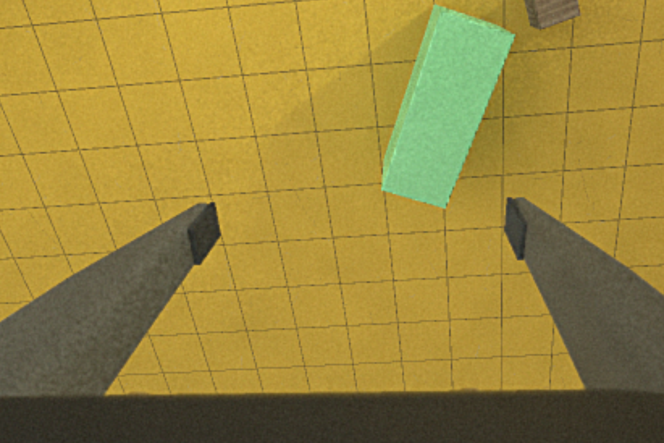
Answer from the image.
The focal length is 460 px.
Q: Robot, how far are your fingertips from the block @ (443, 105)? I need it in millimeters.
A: My estimate: 115 mm.
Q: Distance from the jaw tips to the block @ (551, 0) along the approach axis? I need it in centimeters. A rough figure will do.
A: About 14 cm along the axis.
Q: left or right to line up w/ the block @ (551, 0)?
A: The block @ (551, 0)? right.
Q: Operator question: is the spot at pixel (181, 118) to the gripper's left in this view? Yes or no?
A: Yes.
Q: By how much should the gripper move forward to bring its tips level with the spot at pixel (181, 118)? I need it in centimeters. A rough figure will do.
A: The spot at pixel (181, 118) is 16 cm ahead.
